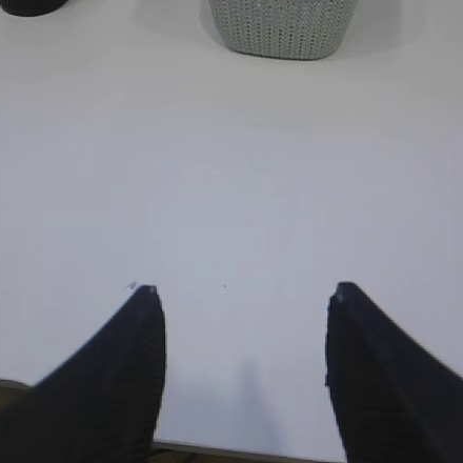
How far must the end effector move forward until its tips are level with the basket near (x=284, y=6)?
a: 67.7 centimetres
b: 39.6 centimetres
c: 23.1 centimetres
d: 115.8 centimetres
b
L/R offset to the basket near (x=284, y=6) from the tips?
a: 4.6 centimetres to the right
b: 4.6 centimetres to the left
a
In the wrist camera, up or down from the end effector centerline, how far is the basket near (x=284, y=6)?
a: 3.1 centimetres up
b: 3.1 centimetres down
a
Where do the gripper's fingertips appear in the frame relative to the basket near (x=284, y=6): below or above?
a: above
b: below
b
